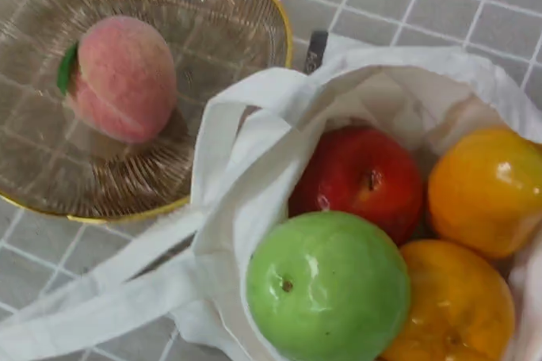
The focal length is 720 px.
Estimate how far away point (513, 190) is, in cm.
35.5
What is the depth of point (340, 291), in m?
0.333
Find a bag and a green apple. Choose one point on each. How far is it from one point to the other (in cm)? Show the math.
Bag: at (429, 93), depth ≈ 38.0 cm
Green apple: at (327, 281), depth ≈ 33.4 cm
Offset across the image ≈ 11.7 cm
Depth offset = 38.0 - 33.4 = 4.6 cm
Total distance = √(offset across the image² + depth offset²) = √(11.7² + 4.6²) = 12.6 cm
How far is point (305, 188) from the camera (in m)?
0.402
